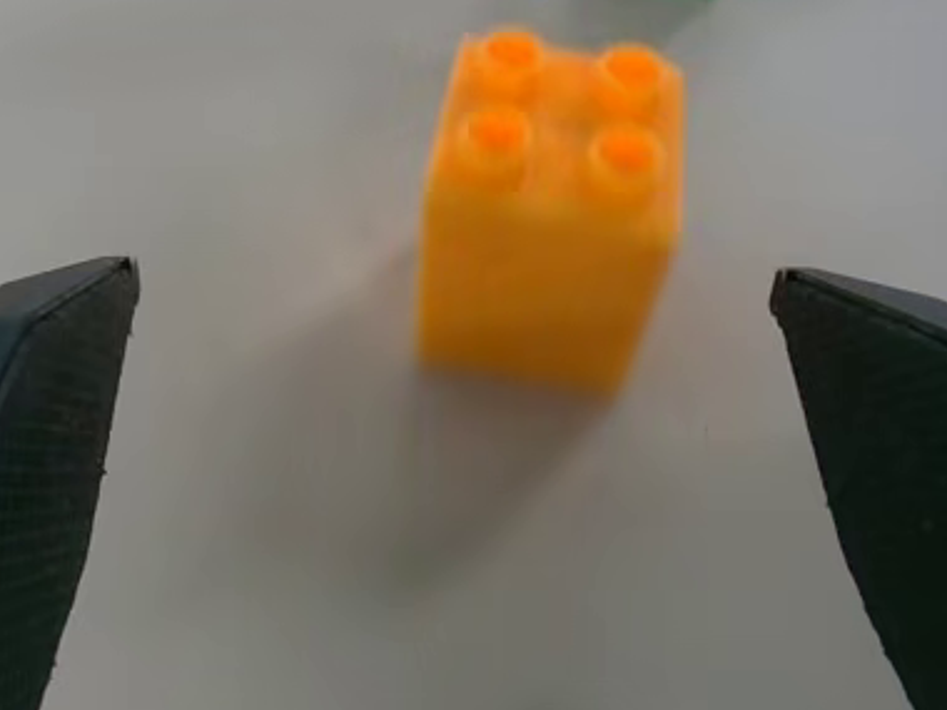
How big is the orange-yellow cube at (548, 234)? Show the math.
Actual size ≈ 5.1 cm
Edges: (528, 380), (575, 52)
Apparent size = √((575 - 528)² + (380 - 52)²) = 331 px
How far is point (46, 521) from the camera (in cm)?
7.5
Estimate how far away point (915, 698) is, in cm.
7.4
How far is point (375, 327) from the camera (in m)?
0.161
